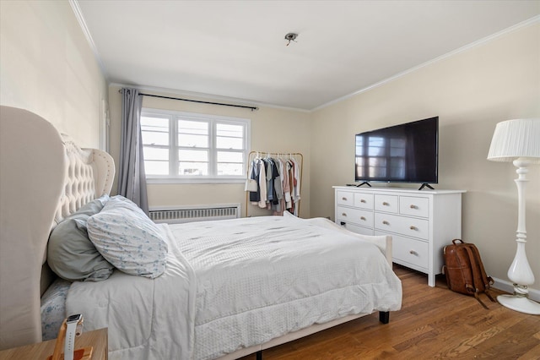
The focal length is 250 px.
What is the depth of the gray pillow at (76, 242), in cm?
111.1
